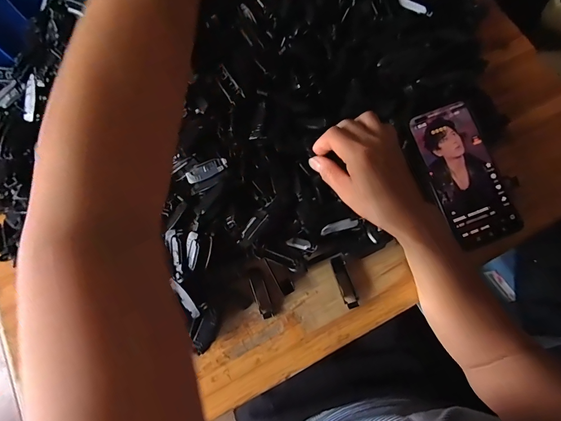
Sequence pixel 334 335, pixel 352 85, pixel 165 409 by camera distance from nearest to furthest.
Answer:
pixel 165 409
pixel 334 335
pixel 352 85

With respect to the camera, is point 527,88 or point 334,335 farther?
point 527,88

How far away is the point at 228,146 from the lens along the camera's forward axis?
0.349m

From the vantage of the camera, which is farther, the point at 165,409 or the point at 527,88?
the point at 527,88

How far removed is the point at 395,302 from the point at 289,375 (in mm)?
139

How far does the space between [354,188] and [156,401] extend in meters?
0.229

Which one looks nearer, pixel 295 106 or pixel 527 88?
pixel 295 106

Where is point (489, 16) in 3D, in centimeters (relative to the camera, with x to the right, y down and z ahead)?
(28.1, -26.2, 43.9)

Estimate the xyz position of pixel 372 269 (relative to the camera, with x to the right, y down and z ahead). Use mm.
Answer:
(103, 67, 366)

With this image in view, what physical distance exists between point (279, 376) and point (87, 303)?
25.0 centimetres

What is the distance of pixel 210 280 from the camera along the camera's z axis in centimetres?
35.6

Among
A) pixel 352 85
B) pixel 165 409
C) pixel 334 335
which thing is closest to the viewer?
pixel 165 409

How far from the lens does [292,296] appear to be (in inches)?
14.27

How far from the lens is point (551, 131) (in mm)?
433

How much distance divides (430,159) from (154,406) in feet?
1.152

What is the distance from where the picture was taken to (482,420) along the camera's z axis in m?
0.253

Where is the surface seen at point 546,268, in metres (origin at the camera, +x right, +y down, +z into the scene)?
(0.421, 0.092, 0.516)

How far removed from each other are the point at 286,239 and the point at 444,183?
0.189m

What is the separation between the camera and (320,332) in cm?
35.0

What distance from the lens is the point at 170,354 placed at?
16.9cm

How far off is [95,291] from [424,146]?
0.351 meters

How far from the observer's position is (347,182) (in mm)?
312

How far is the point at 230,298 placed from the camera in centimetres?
35.8
